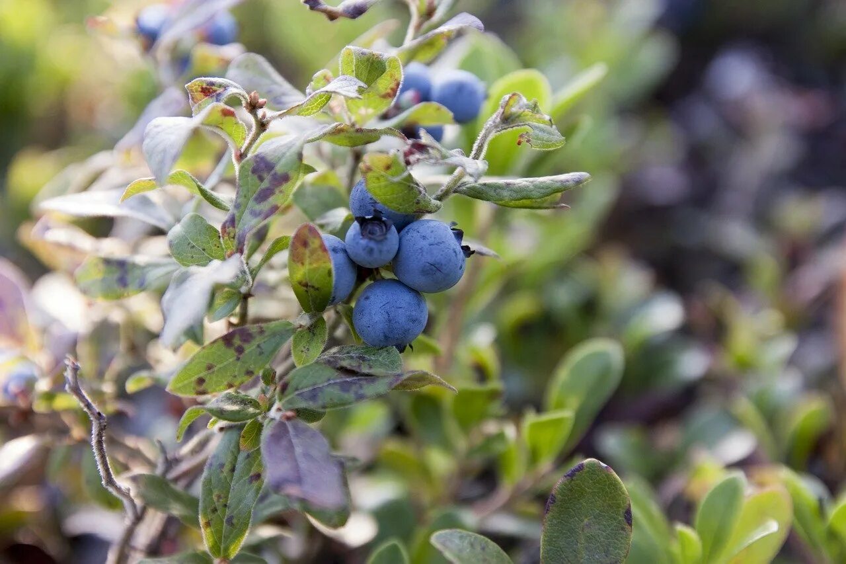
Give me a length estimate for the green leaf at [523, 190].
17 millimeters
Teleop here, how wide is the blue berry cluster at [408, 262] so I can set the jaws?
16 millimeters
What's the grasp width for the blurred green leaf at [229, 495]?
7 millimeters
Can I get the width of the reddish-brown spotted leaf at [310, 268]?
5 millimeters
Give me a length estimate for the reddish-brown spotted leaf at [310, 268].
11 millimeters
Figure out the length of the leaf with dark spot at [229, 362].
17 millimeters
